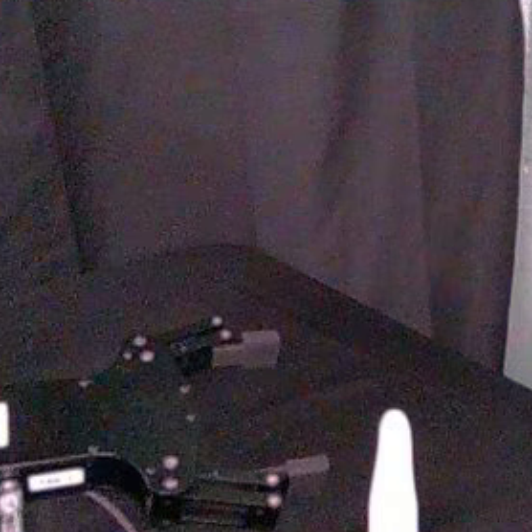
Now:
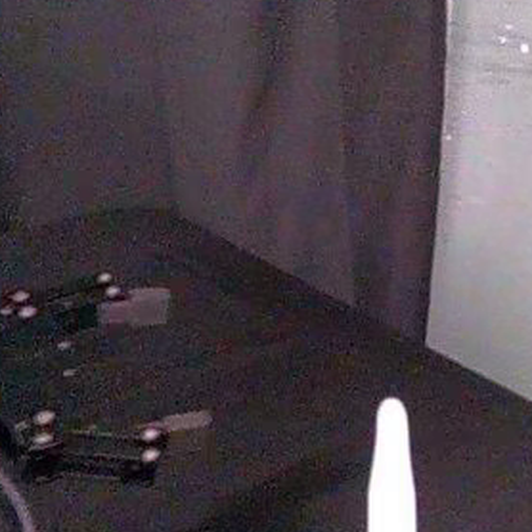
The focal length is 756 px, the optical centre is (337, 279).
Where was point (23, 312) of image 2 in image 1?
[144, 356]
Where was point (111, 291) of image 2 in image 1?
[225, 335]
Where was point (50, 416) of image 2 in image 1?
[175, 461]
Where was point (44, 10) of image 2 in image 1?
[134, 56]
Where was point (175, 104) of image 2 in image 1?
[256, 142]
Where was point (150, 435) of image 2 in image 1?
[272, 480]
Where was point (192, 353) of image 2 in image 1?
[285, 390]
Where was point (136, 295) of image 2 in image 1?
[248, 338]
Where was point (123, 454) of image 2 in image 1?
[247, 499]
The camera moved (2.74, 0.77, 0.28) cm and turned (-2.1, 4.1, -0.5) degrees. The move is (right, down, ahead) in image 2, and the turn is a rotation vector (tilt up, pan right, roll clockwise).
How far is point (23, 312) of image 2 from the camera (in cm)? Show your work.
In image 1: (144, 356)
Lens distortion: small
Corrected for the turn = (144, 356) rotated by (2.1, -4.1, 0.5) degrees = (85, 327)
Disparity in x = 85 - 23 = 62 px
Pixels from centre = 85 - 337 = -252 px
Depth = (focal length * move right - pixels from centre * move ahead) / disparity = (756 * 2.74 - (-252) * 0.28) / 62 = (2071.44 - (-70.56)) / 62 = 2142 / 62 = 34.5 cm
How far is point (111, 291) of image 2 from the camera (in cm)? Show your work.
In image 1: (225, 335)
Lens distortion: small
Corrected for the turn = (225, 335) rotated by (2.1, -4.1, 0.5) degrees = (169, 307)
Disparity in x = 169 - 111 = 58 px
Pixels from centre = 169 - 337 = -168 px
Depth = (focal length * move right - pixels from centre * move ahead) / disparity = (756 * 2.74 - (-168) * 0.28) / 58 = (2071.44 - (-47.04)) / 58 = 2118.48 / 58 = 36.5 cm
